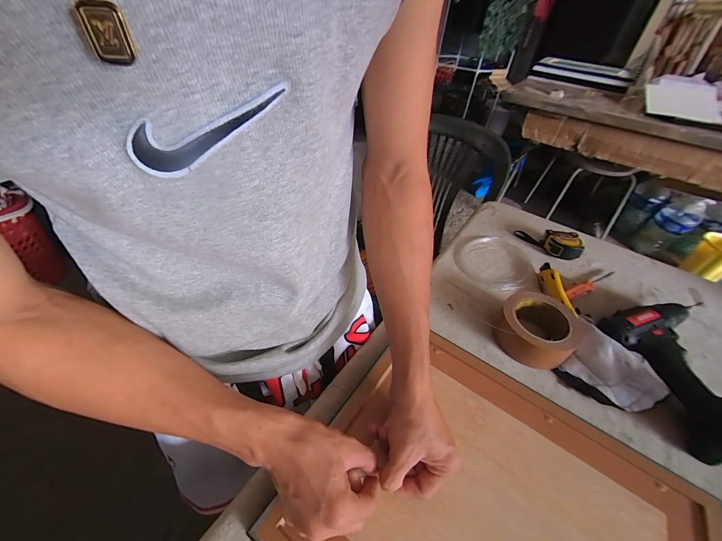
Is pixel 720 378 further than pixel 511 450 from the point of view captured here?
Yes

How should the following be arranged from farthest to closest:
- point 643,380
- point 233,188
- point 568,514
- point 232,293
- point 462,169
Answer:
point 462,169, point 643,380, point 568,514, point 232,293, point 233,188

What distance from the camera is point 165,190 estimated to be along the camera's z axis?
16.2 cm

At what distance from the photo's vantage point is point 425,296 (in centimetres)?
31.6

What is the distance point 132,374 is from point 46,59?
20.8 centimetres

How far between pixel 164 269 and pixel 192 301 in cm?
3.5

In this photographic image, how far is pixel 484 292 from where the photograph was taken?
0.556m

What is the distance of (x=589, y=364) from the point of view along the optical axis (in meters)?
0.434

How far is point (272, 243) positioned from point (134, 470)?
47.68 inches

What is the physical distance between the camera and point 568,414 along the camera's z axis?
1.244ft

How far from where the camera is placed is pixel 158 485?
936mm

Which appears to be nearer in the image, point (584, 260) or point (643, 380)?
point (643, 380)

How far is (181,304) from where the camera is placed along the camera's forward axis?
0.867ft

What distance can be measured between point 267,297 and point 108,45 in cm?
19.3

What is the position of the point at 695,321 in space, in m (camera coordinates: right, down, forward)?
(0.610, 0.093, 0.552)

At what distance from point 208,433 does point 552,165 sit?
9.508ft

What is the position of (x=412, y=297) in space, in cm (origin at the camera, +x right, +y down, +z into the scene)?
(5.2, 2.7, 30.9)

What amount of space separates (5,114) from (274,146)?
102 millimetres

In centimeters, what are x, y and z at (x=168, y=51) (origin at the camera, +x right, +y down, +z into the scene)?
(-7.8, -8.9, 12.4)

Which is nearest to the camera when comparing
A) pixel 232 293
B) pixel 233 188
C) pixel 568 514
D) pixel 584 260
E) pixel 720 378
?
pixel 233 188

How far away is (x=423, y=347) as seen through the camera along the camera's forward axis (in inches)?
11.98

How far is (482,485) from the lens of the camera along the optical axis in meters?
0.318

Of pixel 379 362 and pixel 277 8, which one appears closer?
pixel 277 8
